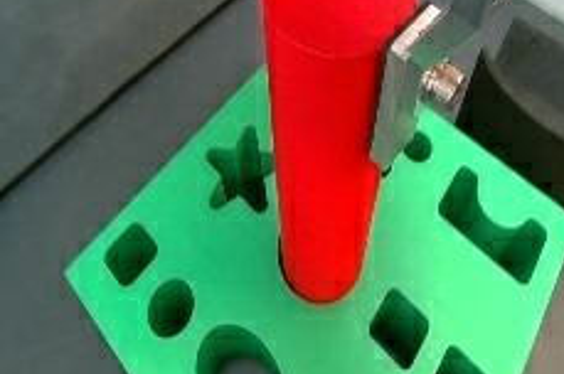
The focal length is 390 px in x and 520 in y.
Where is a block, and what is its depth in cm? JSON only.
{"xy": [417, 370], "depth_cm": 20.5}
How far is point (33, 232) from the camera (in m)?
0.296
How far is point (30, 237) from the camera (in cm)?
29.5
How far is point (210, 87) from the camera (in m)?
0.363
